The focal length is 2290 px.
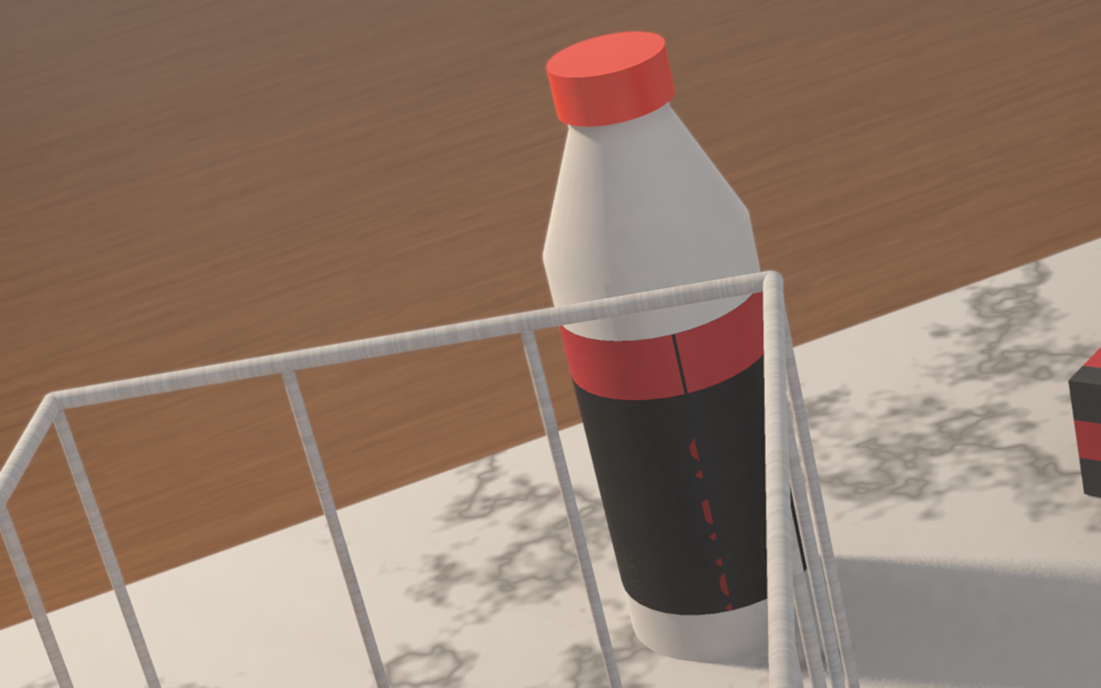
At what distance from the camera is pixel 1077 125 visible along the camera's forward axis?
256.9 cm

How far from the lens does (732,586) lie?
60.2 centimetres

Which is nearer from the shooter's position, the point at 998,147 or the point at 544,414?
the point at 544,414

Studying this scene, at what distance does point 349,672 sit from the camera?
0.648 m

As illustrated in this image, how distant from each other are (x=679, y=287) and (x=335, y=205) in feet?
7.751

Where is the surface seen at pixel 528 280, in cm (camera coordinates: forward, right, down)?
(252.1, -2.4, -7.0)

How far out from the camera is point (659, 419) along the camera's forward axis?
1.905 ft

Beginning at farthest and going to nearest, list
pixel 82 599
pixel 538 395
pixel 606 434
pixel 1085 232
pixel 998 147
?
pixel 998 147 > pixel 1085 232 > pixel 82 599 > pixel 606 434 > pixel 538 395

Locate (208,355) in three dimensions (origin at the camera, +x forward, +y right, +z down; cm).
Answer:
(253.2, -37.9, 1.3)

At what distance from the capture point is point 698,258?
0.565 m

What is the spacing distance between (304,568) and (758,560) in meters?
0.169

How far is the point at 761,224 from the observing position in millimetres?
2517

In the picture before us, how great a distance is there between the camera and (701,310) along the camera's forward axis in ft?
1.869

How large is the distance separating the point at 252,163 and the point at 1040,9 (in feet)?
3.469

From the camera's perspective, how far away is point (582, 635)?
2.094ft

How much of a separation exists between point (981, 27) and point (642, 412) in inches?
96.16

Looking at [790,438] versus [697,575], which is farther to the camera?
[697,575]

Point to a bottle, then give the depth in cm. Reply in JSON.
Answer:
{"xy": [666, 364], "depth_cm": 57.3}
